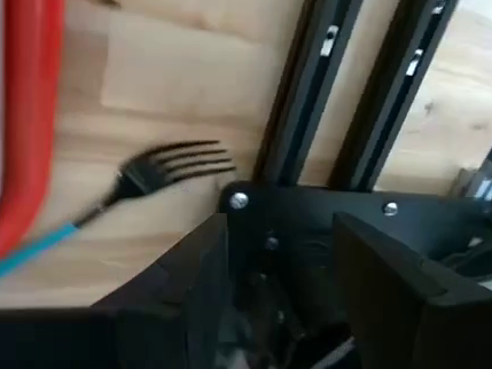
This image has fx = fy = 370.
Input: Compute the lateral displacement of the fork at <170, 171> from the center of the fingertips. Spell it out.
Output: Left by five centimetres
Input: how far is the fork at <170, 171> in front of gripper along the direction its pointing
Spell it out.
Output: Ten centimetres
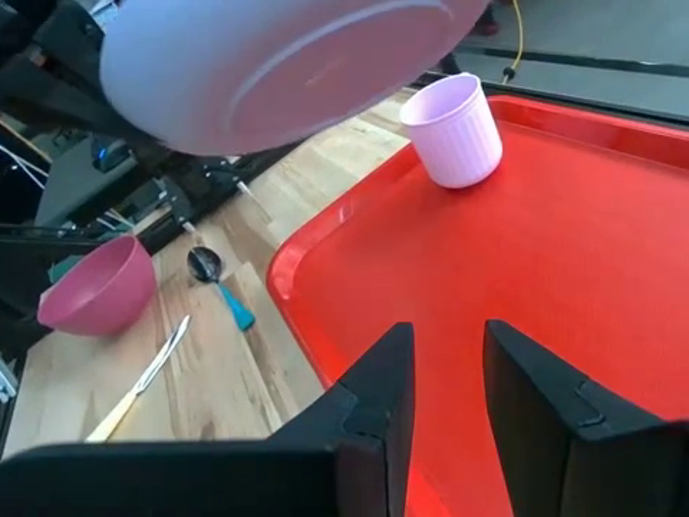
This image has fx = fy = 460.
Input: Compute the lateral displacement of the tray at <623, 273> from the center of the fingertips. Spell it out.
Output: Right by fifteen centimetres
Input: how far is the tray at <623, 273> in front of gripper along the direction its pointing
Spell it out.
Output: Twenty-two centimetres
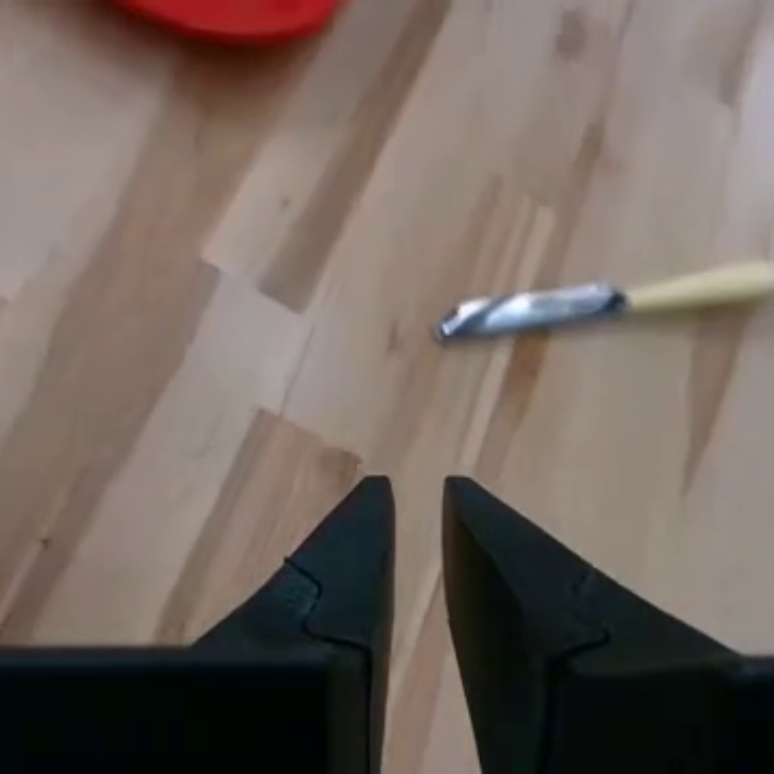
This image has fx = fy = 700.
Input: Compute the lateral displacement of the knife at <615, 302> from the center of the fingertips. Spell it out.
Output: Right by eleven centimetres
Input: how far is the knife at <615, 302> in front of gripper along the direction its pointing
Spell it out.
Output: Twenty-two centimetres
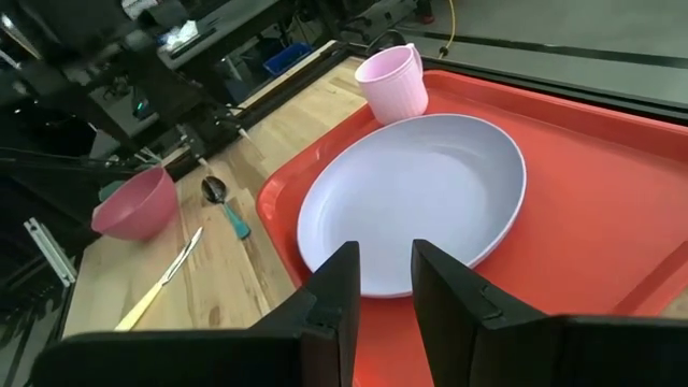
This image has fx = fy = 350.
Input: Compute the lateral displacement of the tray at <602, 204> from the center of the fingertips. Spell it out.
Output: Right by twenty-one centimetres
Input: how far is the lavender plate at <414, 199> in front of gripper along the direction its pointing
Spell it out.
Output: Twenty-seven centimetres
